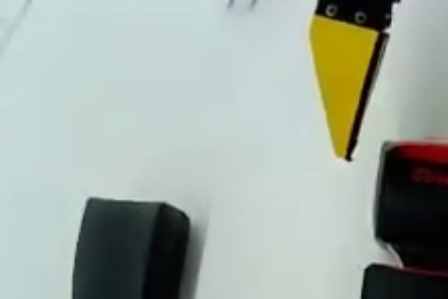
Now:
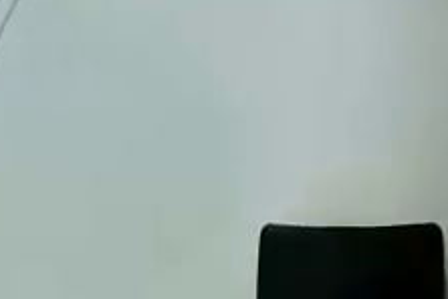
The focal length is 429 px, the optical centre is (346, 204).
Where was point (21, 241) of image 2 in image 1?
out of view
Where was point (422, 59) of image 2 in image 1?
[234, 84]
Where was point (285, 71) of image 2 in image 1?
[149, 93]
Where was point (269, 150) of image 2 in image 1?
[127, 145]
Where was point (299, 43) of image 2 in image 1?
[163, 73]
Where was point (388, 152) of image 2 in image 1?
[192, 149]
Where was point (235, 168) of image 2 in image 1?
[107, 156]
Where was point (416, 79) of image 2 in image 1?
[225, 99]
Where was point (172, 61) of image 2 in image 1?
[91, 83]
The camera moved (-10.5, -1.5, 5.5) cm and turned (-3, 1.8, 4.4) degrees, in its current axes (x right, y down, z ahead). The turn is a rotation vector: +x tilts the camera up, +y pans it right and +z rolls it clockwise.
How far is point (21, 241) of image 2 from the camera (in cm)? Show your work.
Same point in image 1: out of view, so can't triangulate
Estimated depth ≈ 16.0 cm
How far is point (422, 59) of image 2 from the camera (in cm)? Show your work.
Same point in image 1: (234, 84)
Lens distortion: too large to triangulate
Estimated depth ≈ 16.3 cm
